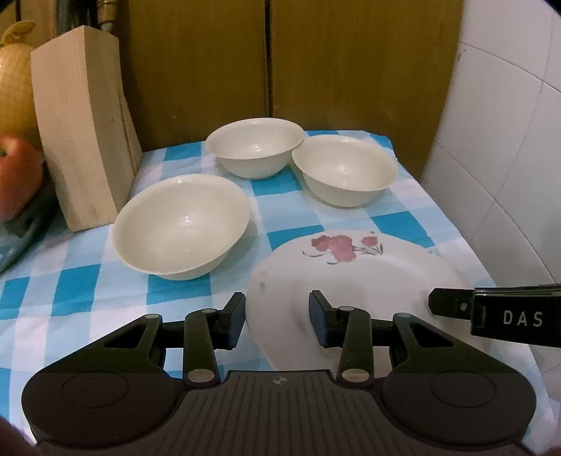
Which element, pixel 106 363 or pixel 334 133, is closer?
pixel 106 363

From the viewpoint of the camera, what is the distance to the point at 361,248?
202 millimetres

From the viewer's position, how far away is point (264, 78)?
1.077 feet

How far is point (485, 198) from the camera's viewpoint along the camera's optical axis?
1.229 feet

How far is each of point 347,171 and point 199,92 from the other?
234mm

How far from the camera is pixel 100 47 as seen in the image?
166 mm

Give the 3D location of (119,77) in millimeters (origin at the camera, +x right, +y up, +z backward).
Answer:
(-200, 200, -235)

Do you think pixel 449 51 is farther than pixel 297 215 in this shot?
Yes

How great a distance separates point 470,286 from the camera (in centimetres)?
15.9

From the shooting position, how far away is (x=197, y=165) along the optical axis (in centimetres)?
31.9

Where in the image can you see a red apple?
(18,175)

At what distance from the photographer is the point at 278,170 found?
288 mm

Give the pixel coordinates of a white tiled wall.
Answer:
(508, 140)

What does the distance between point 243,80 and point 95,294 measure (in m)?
0.327

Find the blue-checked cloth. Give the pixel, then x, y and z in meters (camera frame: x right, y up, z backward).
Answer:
[70, 291], at (-0.196, -0.051, -0.183)

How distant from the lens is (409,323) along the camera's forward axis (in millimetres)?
86

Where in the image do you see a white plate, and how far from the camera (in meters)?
(351, 281), 0.184 meters

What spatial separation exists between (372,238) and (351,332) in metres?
0.133

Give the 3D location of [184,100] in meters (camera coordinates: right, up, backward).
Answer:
(-0.136, 0.197, -0.321)

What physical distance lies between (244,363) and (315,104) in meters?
0.368

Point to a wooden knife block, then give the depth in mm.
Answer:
[84,126], 180 mm

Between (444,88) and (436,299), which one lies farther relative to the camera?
(444,88)
